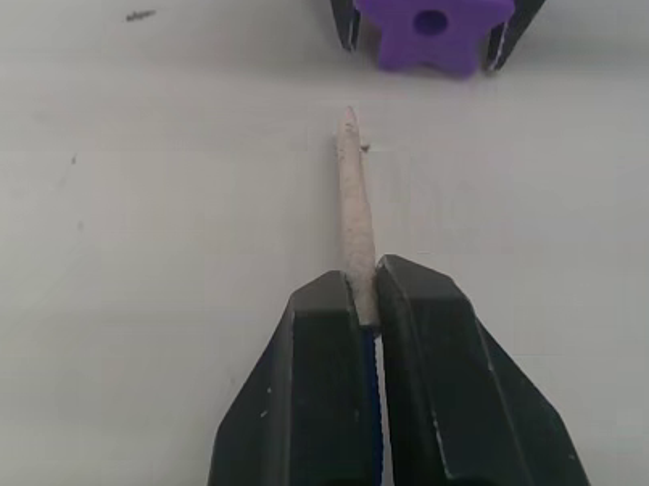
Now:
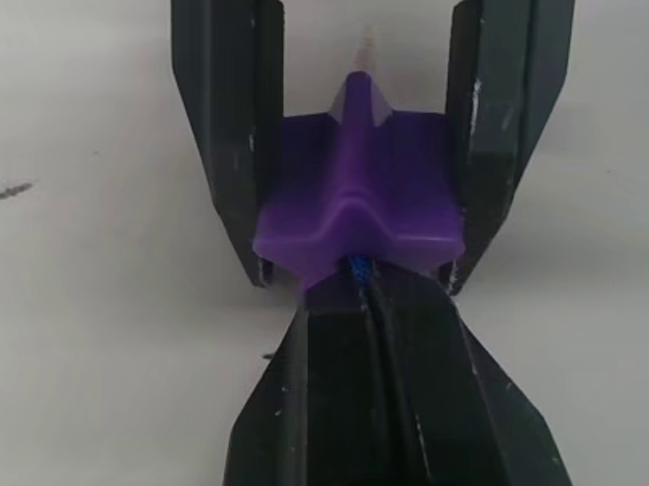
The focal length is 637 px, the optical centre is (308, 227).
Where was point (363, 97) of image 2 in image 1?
out of view
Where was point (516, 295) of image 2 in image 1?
[549, 74]
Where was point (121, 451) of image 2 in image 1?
[231, 152]
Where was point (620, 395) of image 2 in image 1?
[625, 147]
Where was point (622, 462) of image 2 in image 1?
[622, 189]
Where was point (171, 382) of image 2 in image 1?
[270, 111]
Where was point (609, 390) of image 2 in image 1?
[617, 143]
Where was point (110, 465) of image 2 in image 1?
[222, 160]
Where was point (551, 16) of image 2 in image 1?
out of view
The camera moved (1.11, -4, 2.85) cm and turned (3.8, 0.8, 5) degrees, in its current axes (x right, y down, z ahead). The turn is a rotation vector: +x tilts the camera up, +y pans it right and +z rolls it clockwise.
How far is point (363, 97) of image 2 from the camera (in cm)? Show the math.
Same point in image 1: out of view, so can't triangulate
Estimated depth: about 10.4 cm
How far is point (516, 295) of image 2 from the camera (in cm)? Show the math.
Same point in image 1: (549, 74)
Lens distortion: small
With the camera's turn undone = (549, 74) rotated by (-3.8, -0.8, -5) degrees = (523, 99)
Shift in y = 99 - 295 = -196 px
Pixels from centre = 99 - 227 = -128 px
Depth = (focal length * move down - pixels from centre * move ahead) / shift = (637 * (-4) - (-128) * 2.85) / (-196) = (-2548 - (-364.8)) / (-196) = -2183.2 / (-196) = 11.1 cm
